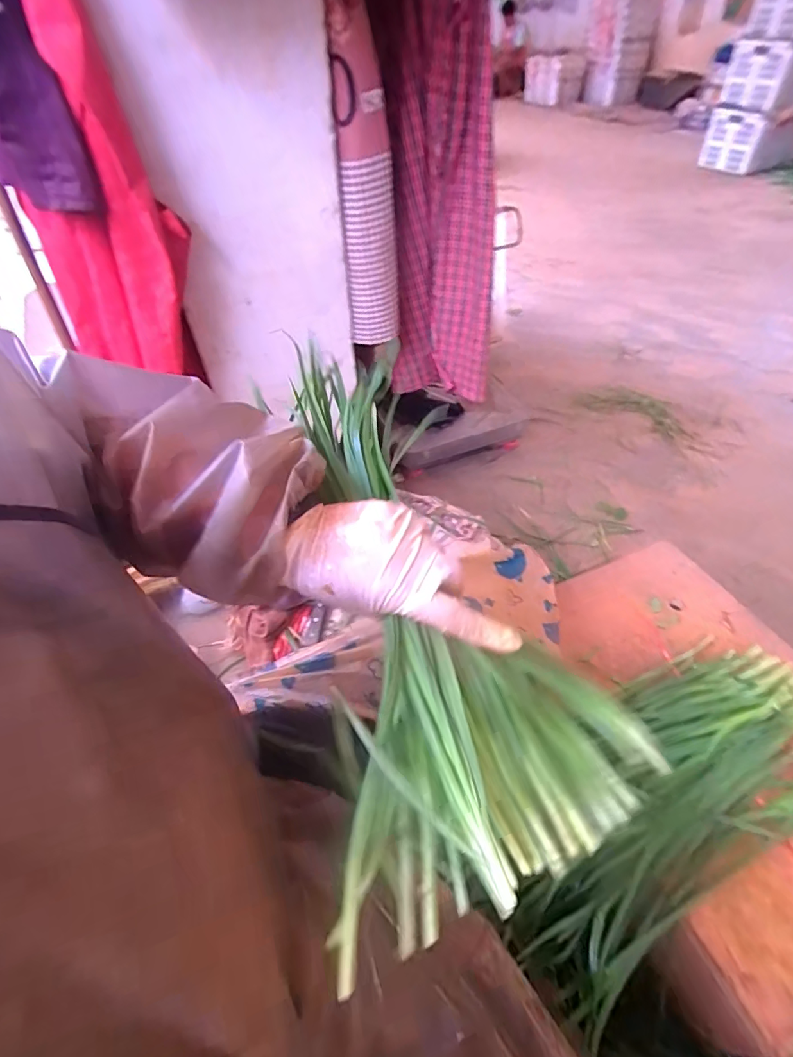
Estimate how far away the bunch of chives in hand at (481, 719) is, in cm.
34.3
